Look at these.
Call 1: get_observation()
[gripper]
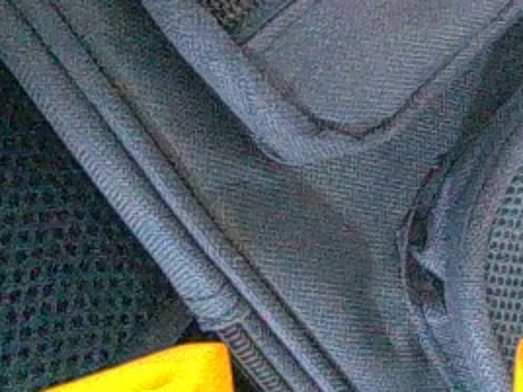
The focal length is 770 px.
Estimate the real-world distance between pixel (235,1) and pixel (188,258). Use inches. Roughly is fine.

My estimate is 2 inches.

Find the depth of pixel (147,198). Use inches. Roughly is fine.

The camera is 5 inches from pixel (147,198).

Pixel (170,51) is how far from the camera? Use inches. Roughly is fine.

About 5 inches from the camera.

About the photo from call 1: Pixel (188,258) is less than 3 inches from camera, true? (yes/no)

No.

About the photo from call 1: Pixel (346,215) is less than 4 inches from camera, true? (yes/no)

No.

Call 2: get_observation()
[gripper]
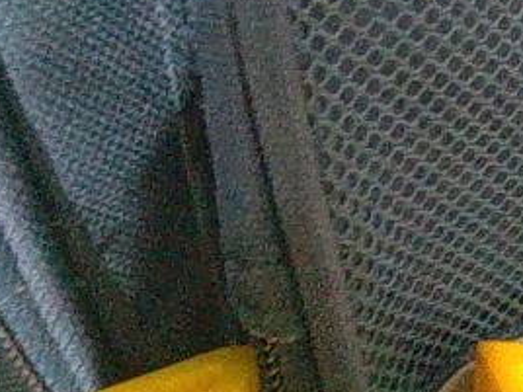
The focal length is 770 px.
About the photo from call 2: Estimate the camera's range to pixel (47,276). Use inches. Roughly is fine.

3 inches from the camera.

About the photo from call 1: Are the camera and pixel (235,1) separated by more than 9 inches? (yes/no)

No.

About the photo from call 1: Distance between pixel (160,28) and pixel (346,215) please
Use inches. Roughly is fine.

It's about 2 inches.

